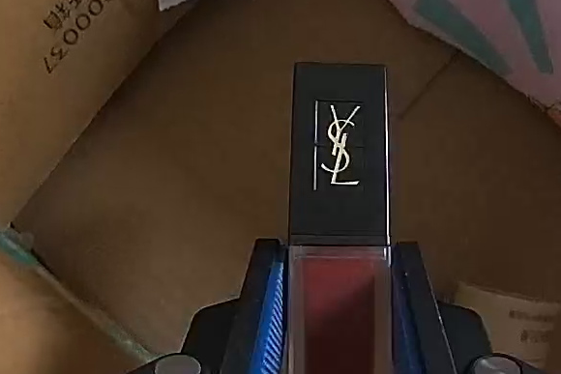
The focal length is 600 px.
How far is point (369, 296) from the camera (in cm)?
11.0
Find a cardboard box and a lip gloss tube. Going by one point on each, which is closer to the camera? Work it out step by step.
Cardboard box: at (125, 157), depth ≈ 19.5 cm
Lip gloss tube: at (339, 187), depth ≈ 11.6 cm
Depths: 11.6 < 19.5
Closer: lip gloss tube
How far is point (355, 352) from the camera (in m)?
0.108
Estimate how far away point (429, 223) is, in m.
0.194
